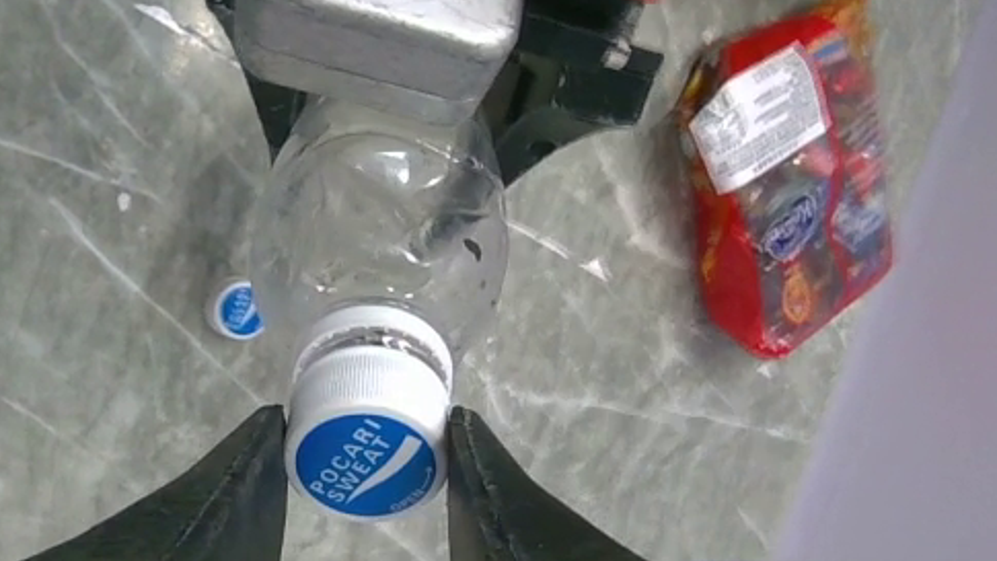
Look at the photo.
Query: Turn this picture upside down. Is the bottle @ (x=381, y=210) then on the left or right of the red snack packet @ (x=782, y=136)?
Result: Right
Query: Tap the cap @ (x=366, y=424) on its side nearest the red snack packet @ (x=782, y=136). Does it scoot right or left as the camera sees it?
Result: Left
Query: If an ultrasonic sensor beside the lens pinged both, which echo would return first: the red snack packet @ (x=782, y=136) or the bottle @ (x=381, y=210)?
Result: The bottle
